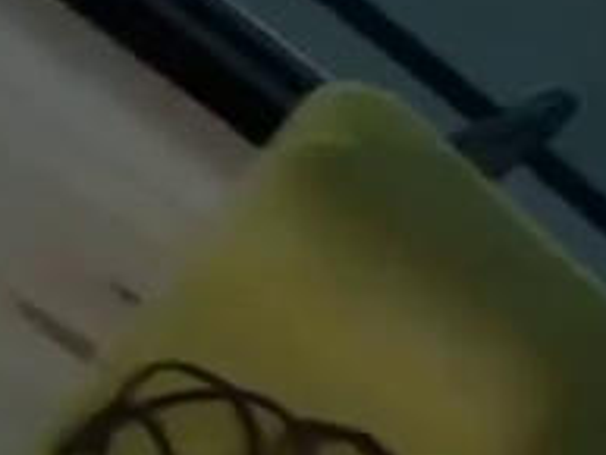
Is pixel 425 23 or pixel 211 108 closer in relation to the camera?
pixel 211 108

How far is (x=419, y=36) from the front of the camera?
1631 mm

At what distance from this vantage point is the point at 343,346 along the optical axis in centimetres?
27.6

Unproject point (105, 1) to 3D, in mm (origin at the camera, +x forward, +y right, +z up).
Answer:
(290, -51, 60)

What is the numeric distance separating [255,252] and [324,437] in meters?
0.051

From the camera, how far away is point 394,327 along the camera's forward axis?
0.926 feet

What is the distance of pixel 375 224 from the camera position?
0.265m

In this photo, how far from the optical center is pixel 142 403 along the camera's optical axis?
0.244m

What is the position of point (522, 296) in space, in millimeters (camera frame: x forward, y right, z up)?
(255, 56, -18)

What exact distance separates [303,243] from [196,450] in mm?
61

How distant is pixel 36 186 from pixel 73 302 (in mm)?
31

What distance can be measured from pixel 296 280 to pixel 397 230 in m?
0.031

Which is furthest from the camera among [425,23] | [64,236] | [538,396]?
[425,23]

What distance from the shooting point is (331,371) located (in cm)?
27.2

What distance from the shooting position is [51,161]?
0.266 m

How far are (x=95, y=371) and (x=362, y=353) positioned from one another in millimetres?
72

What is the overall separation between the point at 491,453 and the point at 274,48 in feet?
0.426

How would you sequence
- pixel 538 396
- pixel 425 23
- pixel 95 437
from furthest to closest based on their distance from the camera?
pixel 425 23
pixel 538 396
pixel 95 437

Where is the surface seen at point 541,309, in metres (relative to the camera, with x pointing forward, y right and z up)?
(0.255, 0.061, -0.021)

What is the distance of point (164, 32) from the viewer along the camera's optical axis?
0.291 m

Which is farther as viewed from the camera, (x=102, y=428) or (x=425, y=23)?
(x=425, y=23)

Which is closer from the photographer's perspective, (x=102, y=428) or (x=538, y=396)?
(x=102, y=428)

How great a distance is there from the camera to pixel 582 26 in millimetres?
1854
